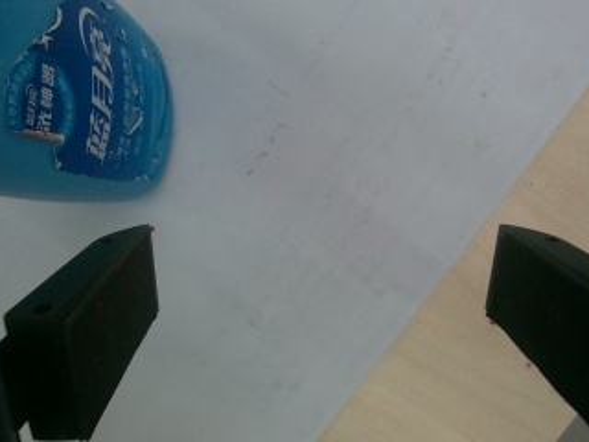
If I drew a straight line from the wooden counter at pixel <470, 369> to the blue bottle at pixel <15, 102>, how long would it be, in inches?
Measured in 3D, the distance from the wooden counter at pixel <470, 369> to the blue bottle at pixel <15, 102> is 10.4 in.

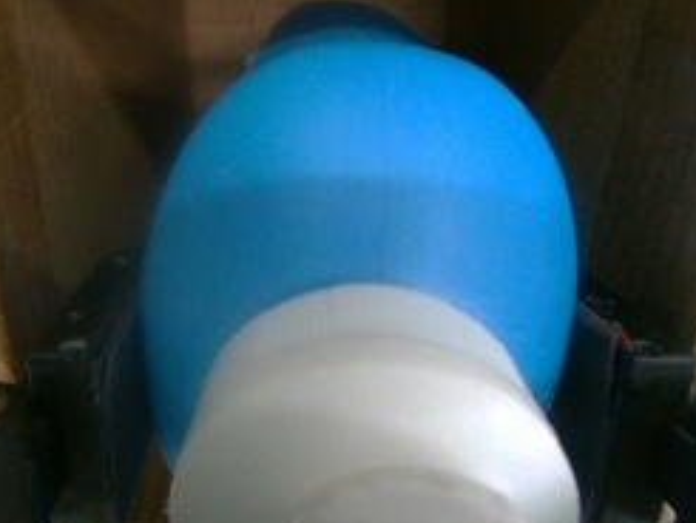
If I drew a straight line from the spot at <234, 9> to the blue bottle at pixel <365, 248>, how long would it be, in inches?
Measured in 3D, the distance from the spot at <234, 9> to the blue bottle at pixel <365, 248> is 8.0 in.

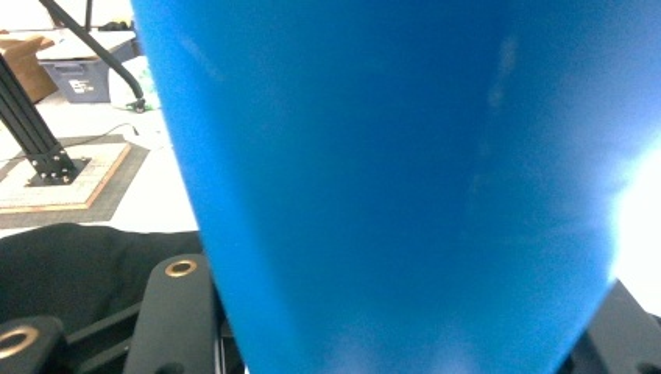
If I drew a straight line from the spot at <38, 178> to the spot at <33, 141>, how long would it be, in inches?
Measured in 3D, the distance from the spot at <38, 178> to the spot at <33, 141> is 10.3 in.

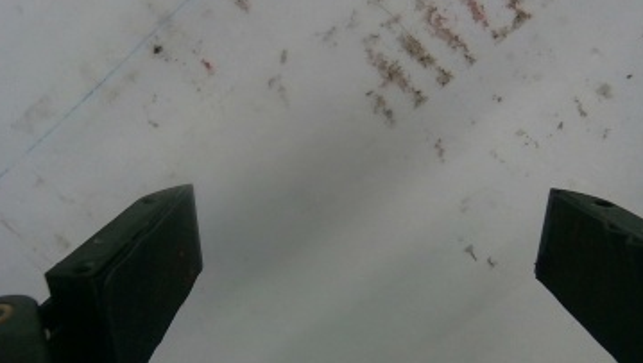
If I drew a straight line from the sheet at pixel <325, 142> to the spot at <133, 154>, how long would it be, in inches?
Measured in 3D, the distance from the sheet at pixel <325, 142> to the spot at <133, 154> is 2.8 in.

